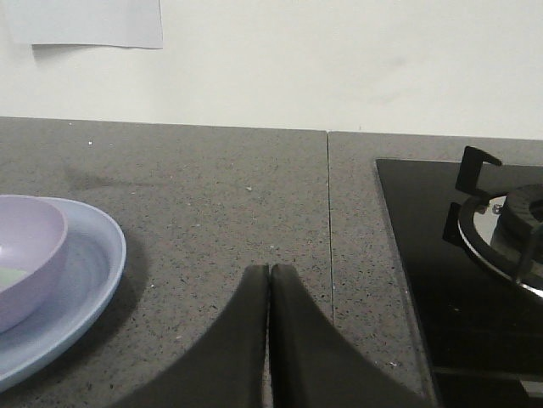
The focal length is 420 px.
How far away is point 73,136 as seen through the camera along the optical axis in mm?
642

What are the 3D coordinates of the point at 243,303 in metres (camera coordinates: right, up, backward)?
(-0.006, -0.025, -0.092)

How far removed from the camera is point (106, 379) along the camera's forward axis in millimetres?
264

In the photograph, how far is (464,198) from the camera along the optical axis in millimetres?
462

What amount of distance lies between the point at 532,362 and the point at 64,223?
33.6cm

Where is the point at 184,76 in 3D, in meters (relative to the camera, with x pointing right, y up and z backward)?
(-0.132, 0.175, -0.640)

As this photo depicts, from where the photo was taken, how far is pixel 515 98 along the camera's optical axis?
0.624 meters

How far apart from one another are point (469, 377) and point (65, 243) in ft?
0.928

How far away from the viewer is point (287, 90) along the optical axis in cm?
64.0

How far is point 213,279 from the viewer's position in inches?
13.65

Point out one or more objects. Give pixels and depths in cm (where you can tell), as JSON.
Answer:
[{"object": "bowl", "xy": [30, 255], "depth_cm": 35.4}, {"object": "burner grate", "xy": [496, 212], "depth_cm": 42.0}, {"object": "black hob", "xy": [424, 255]}, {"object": "plate", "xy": [89, 271], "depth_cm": 34.3}]

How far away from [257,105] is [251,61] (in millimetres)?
68

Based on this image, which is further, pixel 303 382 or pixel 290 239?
pixel 290 239

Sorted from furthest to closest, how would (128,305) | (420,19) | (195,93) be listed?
(195,93) → (420,19) → (128,305)

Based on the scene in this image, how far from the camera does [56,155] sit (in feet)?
1.888

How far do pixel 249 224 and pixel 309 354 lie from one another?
34.6 centimetres

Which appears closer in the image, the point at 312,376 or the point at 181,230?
the point at 312,376

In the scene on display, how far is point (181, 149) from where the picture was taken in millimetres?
588
